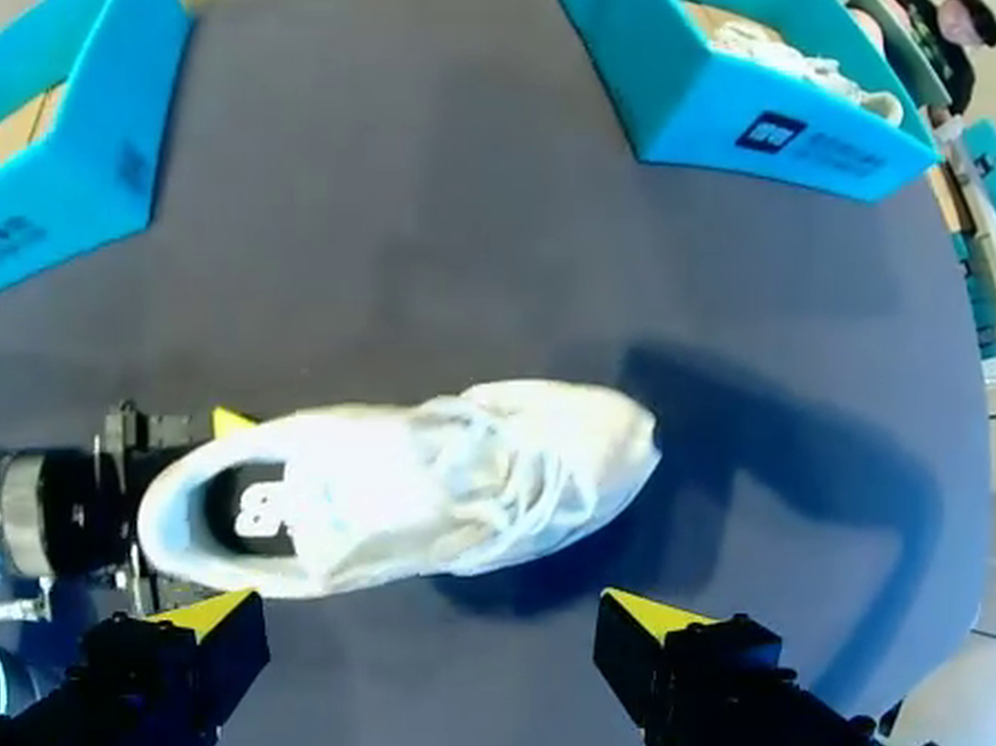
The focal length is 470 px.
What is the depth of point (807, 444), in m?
0.303
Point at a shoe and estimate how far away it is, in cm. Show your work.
Pixel: (403, 493)
Endpoints: (386, 406), (411, 577)
Apparent span = √((411 - 386)² + (577 - 406)²) = 173 px
Physical span ≈ 8.0 cm
Depth = focal length × physical span / apparent span = 470 × 8.0 / 173 = 21.7 cm
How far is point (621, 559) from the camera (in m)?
0.298
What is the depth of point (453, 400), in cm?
21.7
